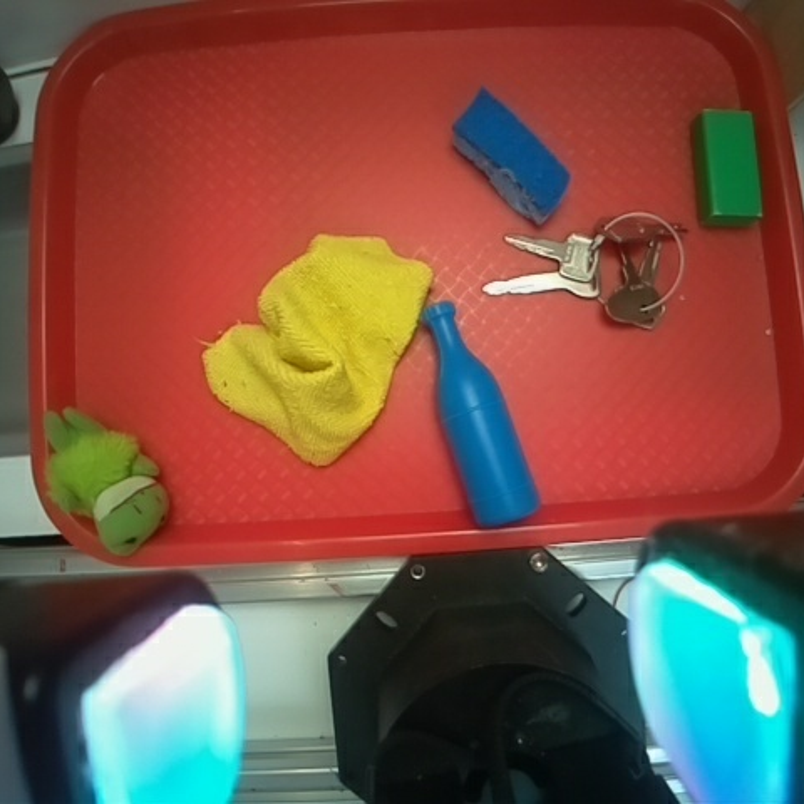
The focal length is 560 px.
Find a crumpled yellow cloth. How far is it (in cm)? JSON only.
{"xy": [322, 344], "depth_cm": 23.8}
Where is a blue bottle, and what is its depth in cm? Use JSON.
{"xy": [481, 419], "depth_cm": 25.3}
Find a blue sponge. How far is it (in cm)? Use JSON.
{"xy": [511, 154], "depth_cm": 27.1}
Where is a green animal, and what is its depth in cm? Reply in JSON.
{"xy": [103, 481], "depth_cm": 24.9}
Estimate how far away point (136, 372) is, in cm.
27.8
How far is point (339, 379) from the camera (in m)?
0.239
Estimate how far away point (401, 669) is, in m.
0.233
